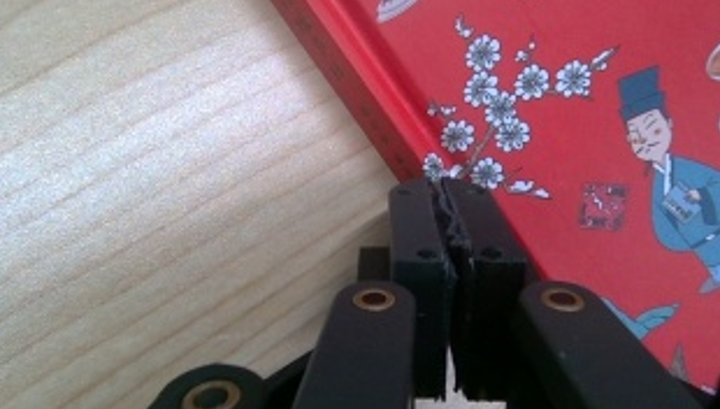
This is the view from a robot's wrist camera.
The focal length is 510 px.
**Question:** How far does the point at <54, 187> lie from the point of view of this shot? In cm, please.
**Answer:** 8.6 centimeters

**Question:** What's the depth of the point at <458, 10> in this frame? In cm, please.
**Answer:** 9.8 centimeters

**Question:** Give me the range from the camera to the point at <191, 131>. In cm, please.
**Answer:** 9.7 centimeters

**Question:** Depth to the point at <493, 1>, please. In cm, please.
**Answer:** 9.8 centimeters

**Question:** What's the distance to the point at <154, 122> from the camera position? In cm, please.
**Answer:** 9.5 centimeters

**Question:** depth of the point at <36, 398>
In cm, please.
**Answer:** 7.9 centimeters

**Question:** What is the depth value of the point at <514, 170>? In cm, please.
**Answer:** 10.3 centimeters

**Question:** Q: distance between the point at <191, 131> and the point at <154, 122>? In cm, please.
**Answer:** 0.7 centimeters

